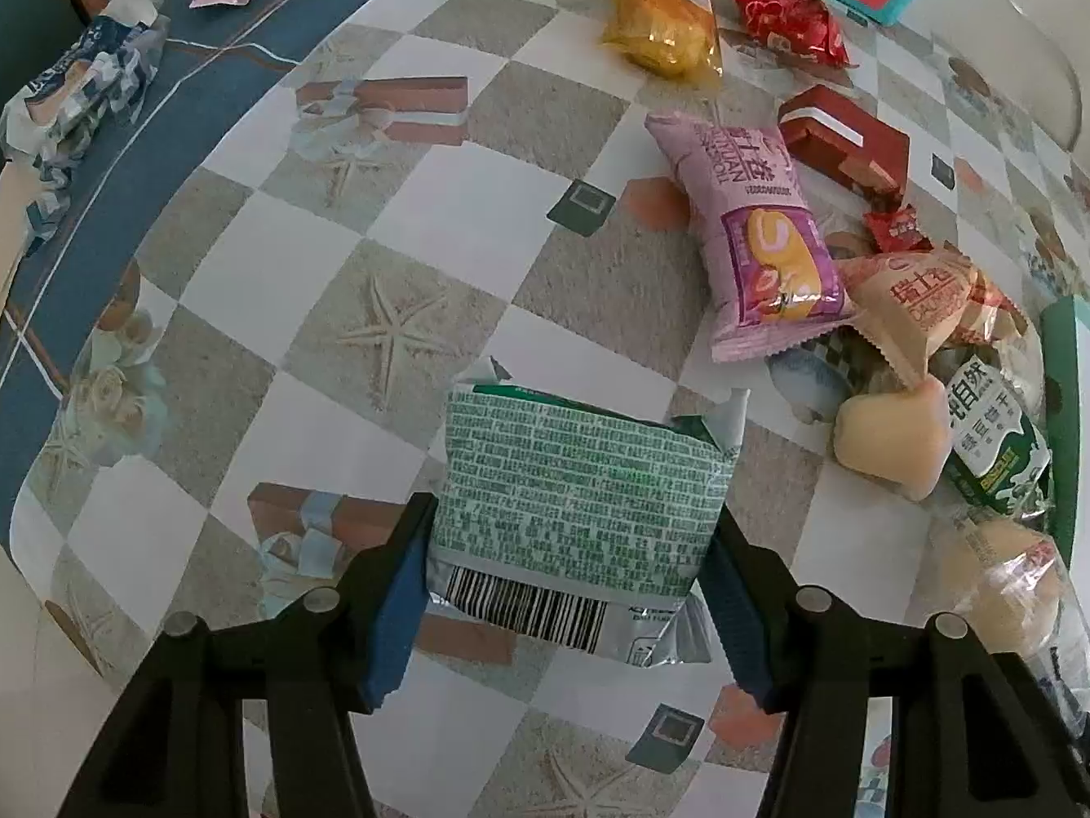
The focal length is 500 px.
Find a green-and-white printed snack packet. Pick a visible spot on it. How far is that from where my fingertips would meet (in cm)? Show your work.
Where the fingertips would meet: at (560, 505), depth ≈ 13.1 cm
Green-and-white printed snack packet: at (577, 491), depth ≈ 9.5 cm
Ahead = object depth − fingertip depth = 9.5 − 13.1 = -3.6 cm
Right of the fingertips ≈ 0.3 cm
Down from the fingertips ≈ -1.2 cm
Distance = √(ahead² + right² + down²) = √((-3.6)² + 0.3² + (-1.2)²) = 3.8 cm
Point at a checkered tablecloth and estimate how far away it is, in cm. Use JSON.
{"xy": [418, 157], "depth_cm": 19.2}
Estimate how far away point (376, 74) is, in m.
0.207
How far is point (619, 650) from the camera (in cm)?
9.0
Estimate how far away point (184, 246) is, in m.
0.172
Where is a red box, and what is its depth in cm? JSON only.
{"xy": [842, 140], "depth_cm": 18.9}
